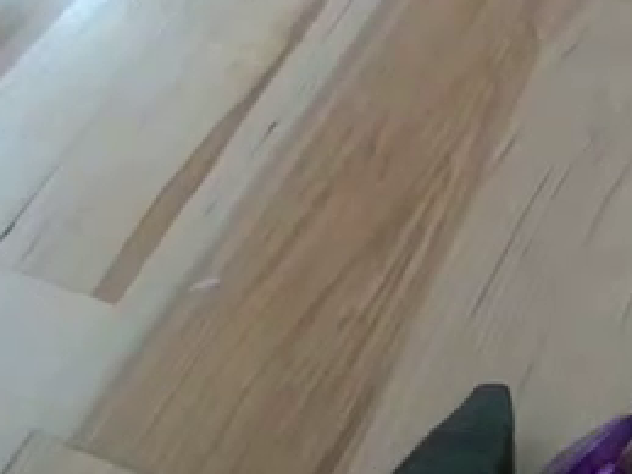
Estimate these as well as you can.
camera to point (438, 152) distance pls
Give it in centimetres. -> 13.4
How far from the camera would you say point (447, 323) is? Give it in centimetres. -> 11.7
At what distance from the camera does point (28, 428) appear? Give it in centimetres. -> 11.9
